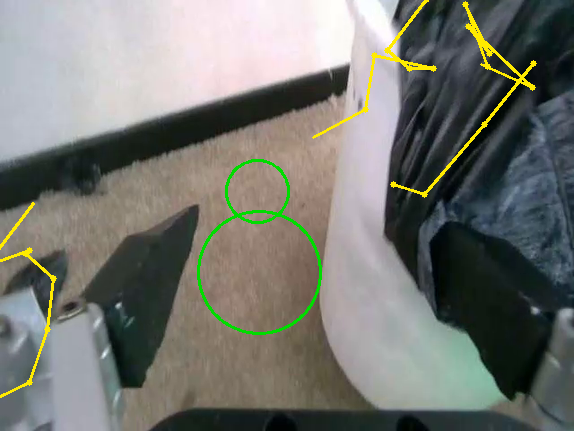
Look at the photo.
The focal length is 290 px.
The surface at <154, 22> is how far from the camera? ~387 mm.
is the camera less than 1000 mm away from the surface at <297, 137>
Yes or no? Yes.
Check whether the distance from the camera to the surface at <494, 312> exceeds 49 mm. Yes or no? Yes.
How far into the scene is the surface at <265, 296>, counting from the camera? ~375 mm.
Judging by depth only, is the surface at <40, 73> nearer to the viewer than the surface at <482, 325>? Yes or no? No.
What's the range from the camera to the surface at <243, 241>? ~415 mm.
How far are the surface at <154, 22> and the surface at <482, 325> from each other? ~440 mm.
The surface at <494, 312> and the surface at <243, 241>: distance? ~352 mm.
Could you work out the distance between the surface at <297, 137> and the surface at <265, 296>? ~264 mm.
